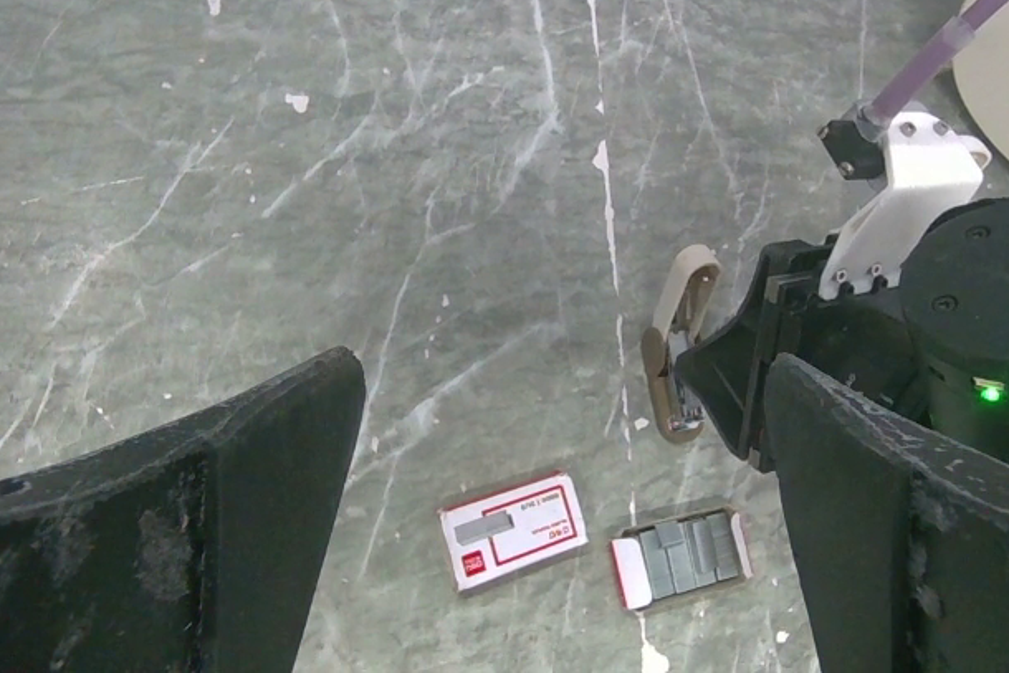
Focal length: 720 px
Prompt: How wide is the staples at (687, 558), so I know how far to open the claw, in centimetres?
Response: about 4.0 cm

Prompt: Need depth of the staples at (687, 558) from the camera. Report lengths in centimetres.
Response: about 38.3 cm

